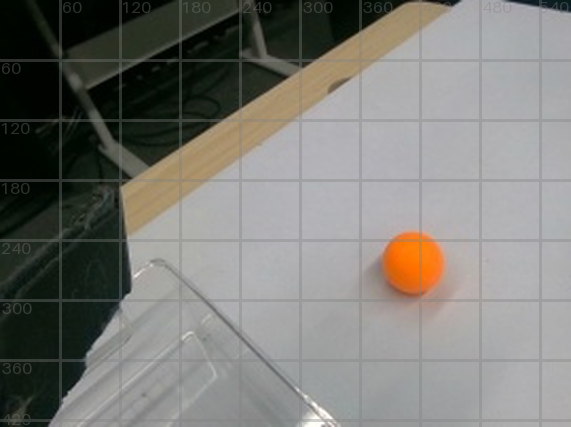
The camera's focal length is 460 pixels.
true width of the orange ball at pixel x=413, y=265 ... 4.2 centimetres.
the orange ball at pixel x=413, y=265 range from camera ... 29.5 centimetres.
